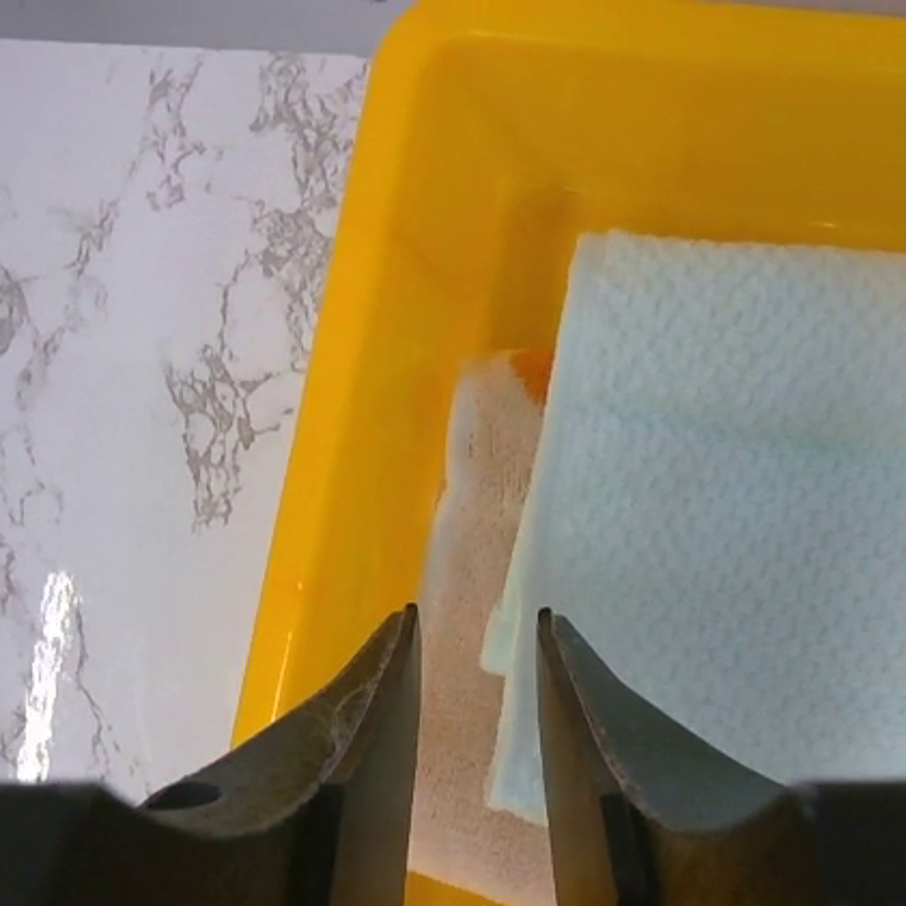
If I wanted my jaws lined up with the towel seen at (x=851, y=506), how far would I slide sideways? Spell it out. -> Right eight centimetres.
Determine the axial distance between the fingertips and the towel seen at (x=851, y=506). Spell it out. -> Three centimetres.
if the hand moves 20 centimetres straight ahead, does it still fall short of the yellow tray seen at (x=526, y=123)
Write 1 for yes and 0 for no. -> 0
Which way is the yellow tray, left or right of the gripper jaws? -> Right.
